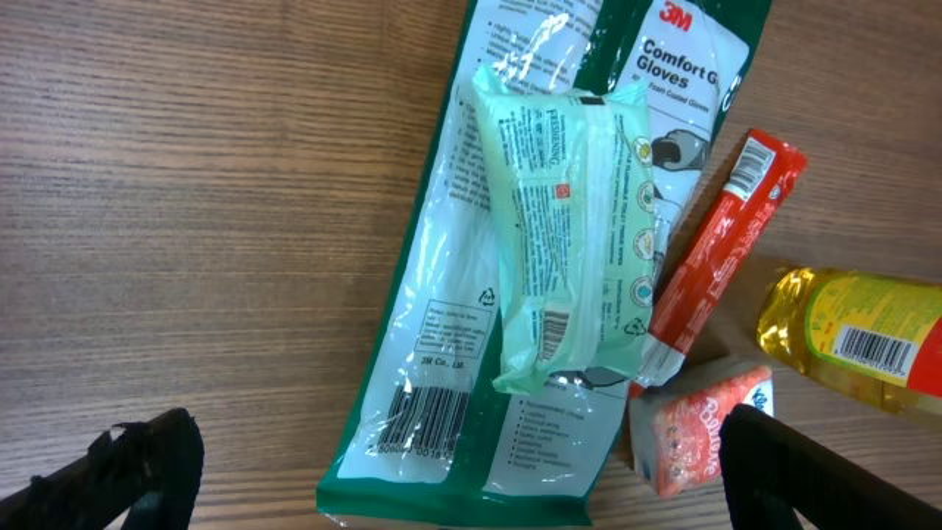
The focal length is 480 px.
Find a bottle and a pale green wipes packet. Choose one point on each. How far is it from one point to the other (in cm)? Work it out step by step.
Bottle: pixel (848, 323), depth: about 23.0 cm
Pale green wipes packet: pixel (567, 145), depth: about 17.8 cm
Gap in the image plane: about 16.5 cm
Depth gap = 23.0 - 17.8 = 5.2 cm
Straight-line distance = sqrt(gap in the image plane^2 + depth gap^2) = sqrt(16.5^2 + 5.2^2) = 17.3 cm
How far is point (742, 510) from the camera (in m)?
0.081
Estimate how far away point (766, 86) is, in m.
0.253
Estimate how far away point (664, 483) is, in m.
0.242
